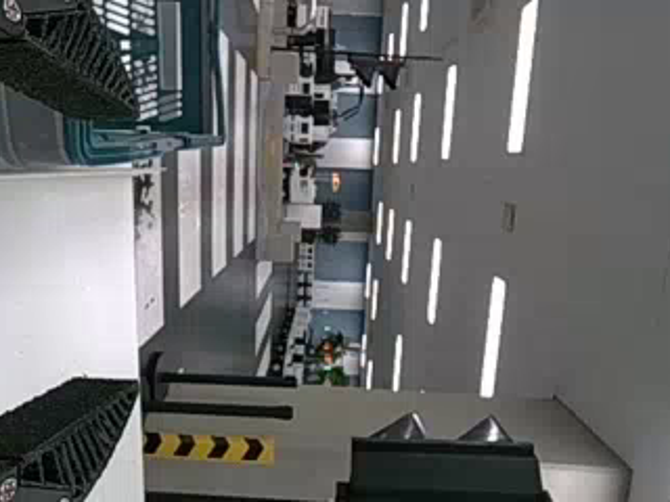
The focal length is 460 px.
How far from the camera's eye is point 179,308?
3214mm

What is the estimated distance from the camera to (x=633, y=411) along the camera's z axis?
97.31 inches

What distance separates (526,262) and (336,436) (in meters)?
2.203

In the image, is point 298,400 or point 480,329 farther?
point 480,329

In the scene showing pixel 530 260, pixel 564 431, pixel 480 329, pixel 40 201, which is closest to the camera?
pixel 40 201

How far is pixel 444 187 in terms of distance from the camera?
651.9 cm

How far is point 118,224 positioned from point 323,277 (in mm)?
9953

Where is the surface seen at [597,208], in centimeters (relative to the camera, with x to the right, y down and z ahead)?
(161.0, -26.5, 287.6)

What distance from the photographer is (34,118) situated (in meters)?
0.202

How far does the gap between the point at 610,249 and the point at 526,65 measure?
1.985 metres

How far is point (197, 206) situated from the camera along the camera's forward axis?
3567mm

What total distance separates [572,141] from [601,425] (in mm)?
1843

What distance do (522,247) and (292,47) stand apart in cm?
458.0

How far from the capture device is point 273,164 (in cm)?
719.9

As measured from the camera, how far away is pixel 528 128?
3896 millimetres

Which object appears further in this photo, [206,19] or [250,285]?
[250,285]

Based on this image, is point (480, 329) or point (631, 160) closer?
point (631, 160)

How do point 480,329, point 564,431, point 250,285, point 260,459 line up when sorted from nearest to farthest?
point 260,459
point 564,431
point 480,329
point 250,285

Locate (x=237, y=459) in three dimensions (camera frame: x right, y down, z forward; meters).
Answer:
(-0.526, 1.122, 2.411)

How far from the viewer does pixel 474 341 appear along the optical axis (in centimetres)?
494.6

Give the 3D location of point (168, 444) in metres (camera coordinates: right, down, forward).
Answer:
(-0.914, 1.063, 2.432)

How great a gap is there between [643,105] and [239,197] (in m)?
3.894

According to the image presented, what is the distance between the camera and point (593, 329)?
286.0cm
